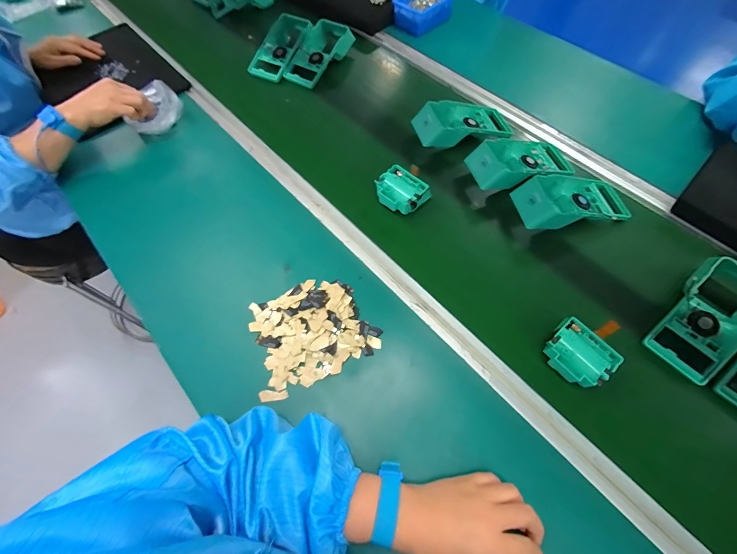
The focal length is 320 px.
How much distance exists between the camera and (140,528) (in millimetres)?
219

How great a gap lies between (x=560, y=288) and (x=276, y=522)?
1.541 feet

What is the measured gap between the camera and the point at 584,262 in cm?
49.6

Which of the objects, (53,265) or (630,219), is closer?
(630,219)

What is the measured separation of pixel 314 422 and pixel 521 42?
1.23m

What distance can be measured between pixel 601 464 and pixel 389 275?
0.35m

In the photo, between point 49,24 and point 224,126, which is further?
point 49,24

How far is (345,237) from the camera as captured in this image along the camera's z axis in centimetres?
51.6

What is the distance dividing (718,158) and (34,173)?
1140 mm

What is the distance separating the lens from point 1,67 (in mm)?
536

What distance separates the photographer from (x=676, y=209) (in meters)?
0.53

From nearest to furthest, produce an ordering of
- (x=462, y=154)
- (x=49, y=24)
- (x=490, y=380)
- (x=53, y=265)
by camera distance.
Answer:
(x=490, y=380) < (x=462, y=154) < (x=53, y=265) < (x=49, y=24)

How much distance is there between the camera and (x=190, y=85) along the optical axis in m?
0.70

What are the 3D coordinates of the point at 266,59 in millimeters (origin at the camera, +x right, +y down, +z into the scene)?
(-238, -504, 741)

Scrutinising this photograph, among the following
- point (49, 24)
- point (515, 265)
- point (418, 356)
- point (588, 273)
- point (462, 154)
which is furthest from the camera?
point (49, 24)

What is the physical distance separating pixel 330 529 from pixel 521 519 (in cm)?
18.9

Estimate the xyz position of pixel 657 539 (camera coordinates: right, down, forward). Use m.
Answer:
(0.326, 0.296, 0.359)

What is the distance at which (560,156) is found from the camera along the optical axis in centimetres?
59.7

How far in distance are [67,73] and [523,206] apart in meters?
0.98

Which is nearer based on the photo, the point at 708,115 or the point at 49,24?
the point at 708,115

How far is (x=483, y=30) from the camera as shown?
3.368 ft

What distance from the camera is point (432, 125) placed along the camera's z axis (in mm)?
577

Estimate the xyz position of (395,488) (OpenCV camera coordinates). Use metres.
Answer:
(0.028, 0.221, 0.334)
